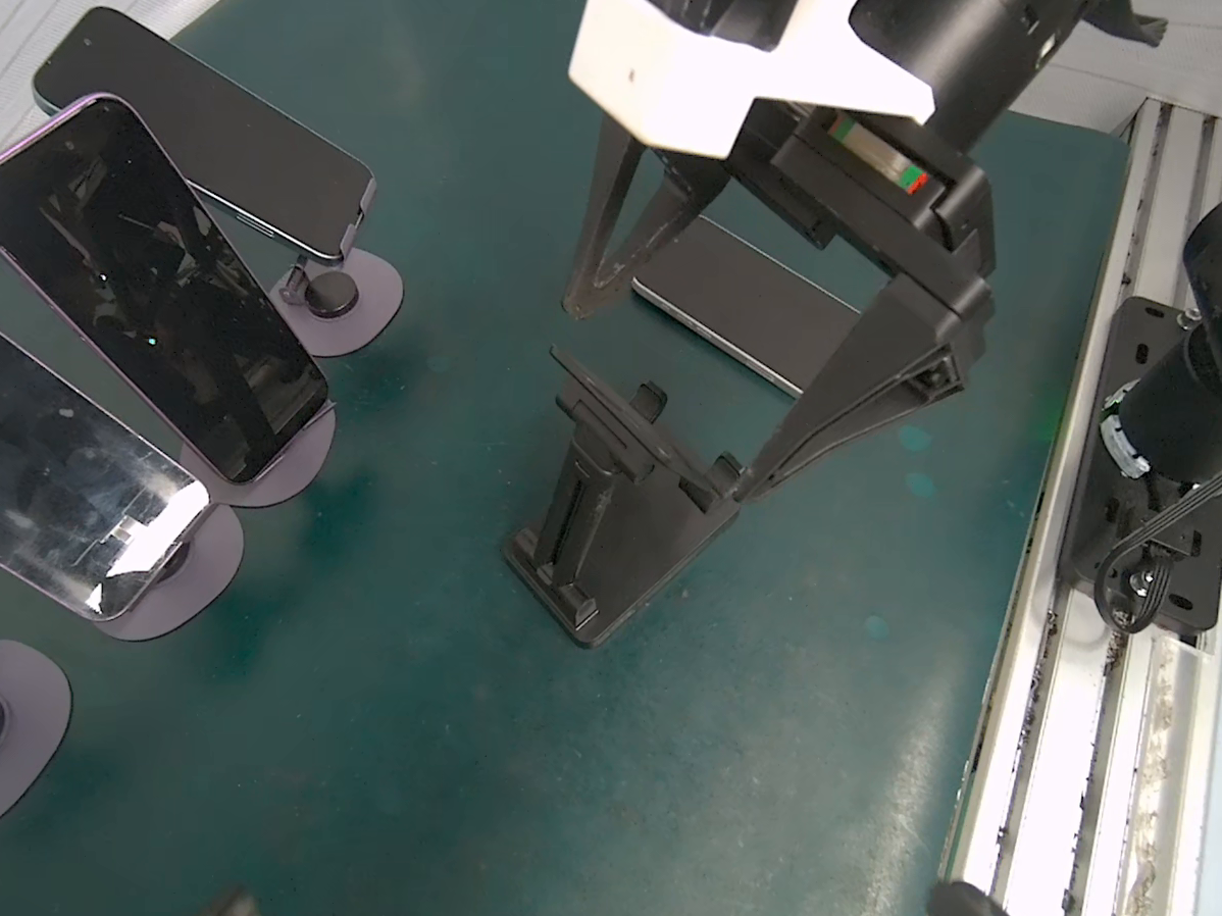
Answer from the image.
Starting from the middle of the photo, should the arm slide left or right to touch the phone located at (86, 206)?
Left.
For the longest reach from an image edge to the phone, should the arm enter from the left or right edge?
Right.
